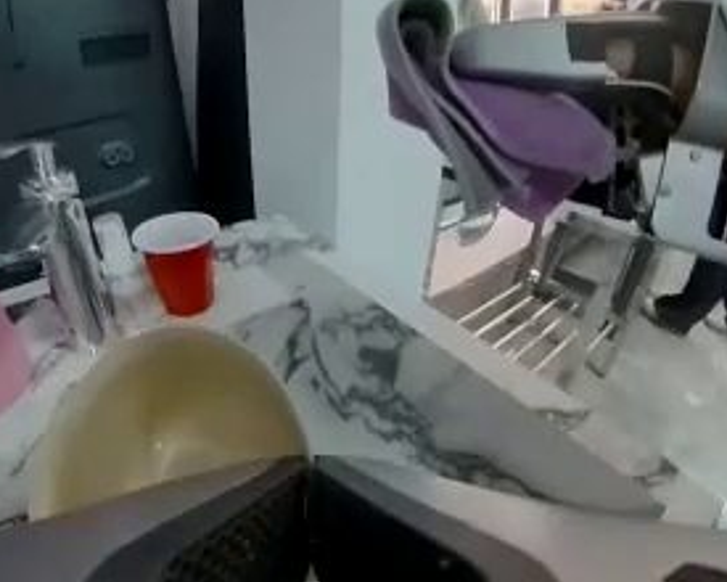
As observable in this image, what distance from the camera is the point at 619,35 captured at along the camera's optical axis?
145 mm

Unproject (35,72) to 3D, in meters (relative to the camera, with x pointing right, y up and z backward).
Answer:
(-0.415, 0.282, -0.369)

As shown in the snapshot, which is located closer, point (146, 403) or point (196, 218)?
point (146, 403)

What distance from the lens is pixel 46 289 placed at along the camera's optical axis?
0.28 meters

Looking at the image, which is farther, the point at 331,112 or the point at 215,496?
the point at 331,112

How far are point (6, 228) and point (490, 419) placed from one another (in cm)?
61.1

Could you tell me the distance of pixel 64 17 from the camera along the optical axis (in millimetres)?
367

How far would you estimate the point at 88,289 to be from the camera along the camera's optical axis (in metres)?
0.26

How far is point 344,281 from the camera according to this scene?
33.1 cm

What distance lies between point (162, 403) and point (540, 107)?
0.20 meters

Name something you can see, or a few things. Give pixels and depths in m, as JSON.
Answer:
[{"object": "bowl", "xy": [159, 403], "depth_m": 0.122}, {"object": "cloth", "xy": [508, 115], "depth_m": 0.177}]

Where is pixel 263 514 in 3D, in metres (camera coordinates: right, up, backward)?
(-0.022, -0.052, -0.084)

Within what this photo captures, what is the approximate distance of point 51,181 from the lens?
21.3 cm

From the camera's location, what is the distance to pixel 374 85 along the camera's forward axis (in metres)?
0.44

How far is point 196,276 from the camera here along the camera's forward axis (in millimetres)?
319

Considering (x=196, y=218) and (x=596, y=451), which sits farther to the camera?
(x=196, y=218)

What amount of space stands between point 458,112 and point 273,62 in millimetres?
432

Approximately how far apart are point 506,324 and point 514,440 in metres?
1.22
